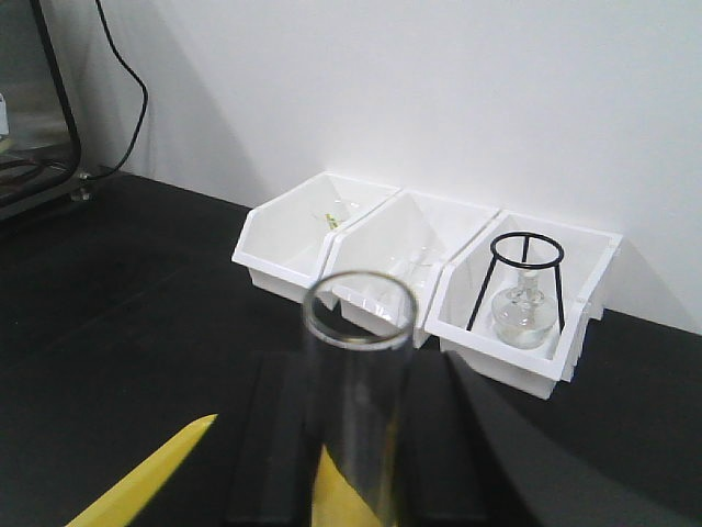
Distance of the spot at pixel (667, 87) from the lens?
Around 59.4cm.
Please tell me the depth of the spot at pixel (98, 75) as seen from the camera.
117.2cm or so.
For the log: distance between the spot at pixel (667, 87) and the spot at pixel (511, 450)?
About 63.9cm, straight-line.
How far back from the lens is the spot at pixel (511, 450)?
Somewhere near 7.8cm.
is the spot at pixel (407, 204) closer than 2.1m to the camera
yes
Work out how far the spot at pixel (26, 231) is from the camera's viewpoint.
Estimated at 103.3cm.
